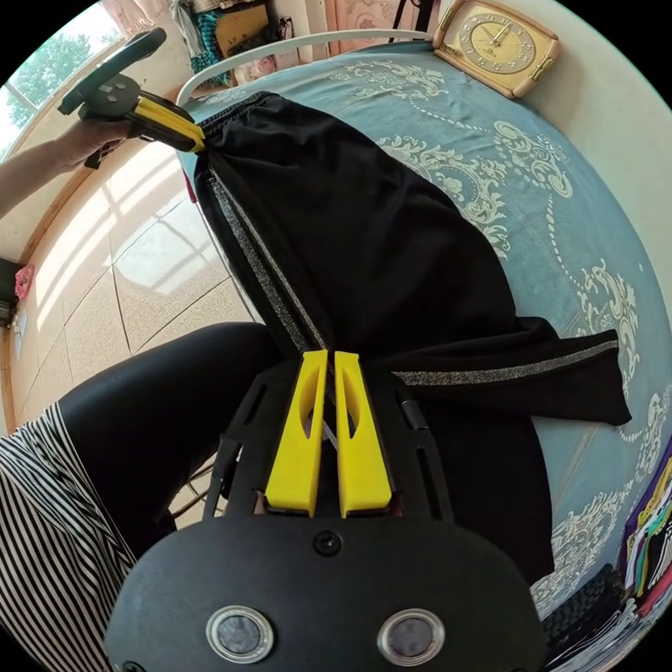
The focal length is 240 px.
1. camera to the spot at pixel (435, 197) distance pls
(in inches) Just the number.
11.5
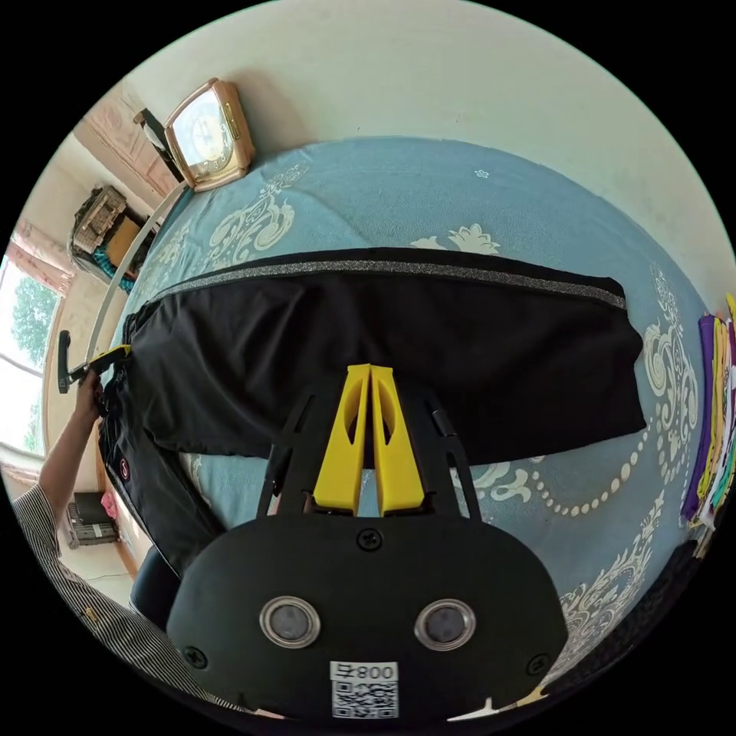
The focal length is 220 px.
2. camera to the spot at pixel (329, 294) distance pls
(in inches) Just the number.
8.5
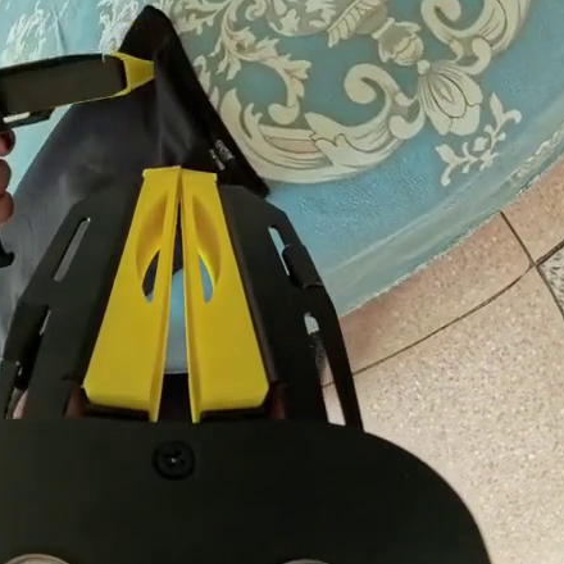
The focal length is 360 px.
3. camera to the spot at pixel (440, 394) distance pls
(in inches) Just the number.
28.7
